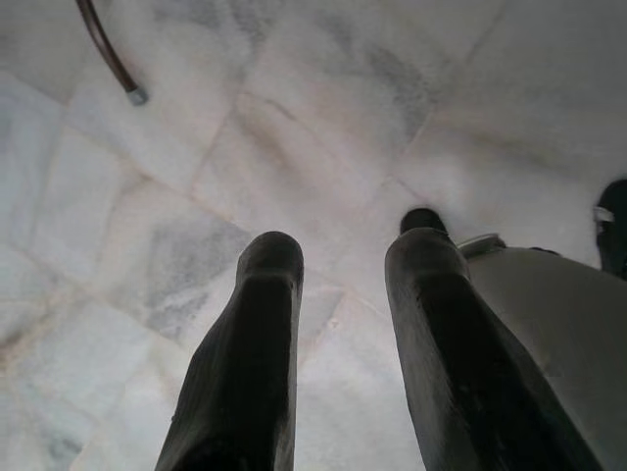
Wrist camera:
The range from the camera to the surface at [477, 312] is 0.065 meters.
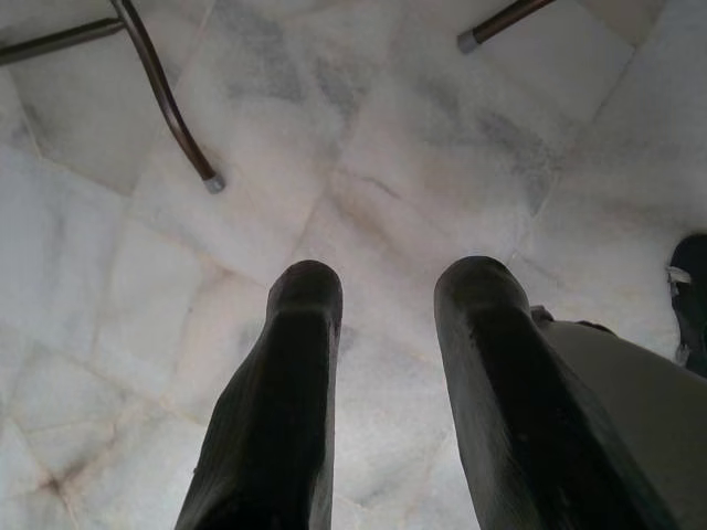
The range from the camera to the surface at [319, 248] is 0.561 meters.
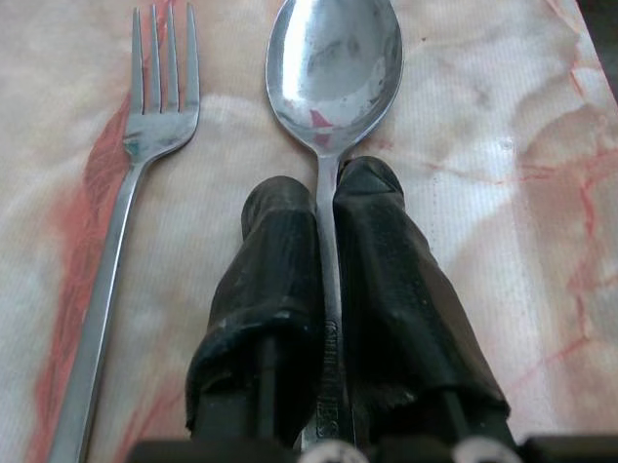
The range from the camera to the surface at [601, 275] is 0.090 meters.
